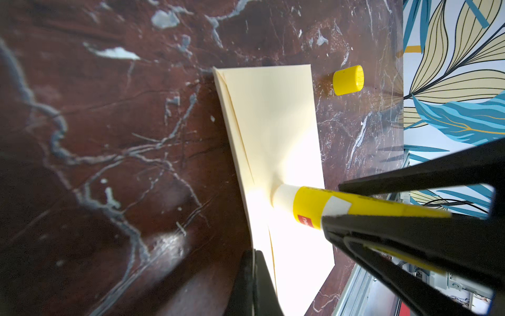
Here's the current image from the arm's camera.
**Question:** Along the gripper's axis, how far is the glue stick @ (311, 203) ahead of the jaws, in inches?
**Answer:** Around 0.9 in forward.

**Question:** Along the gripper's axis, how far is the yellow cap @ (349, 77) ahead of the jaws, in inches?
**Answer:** Around 5.6 in forward.

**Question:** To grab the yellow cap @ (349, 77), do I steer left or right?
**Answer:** right

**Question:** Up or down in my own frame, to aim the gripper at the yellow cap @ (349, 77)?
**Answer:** You'd move up.

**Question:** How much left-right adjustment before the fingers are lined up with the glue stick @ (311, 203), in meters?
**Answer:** 0.036 m right.

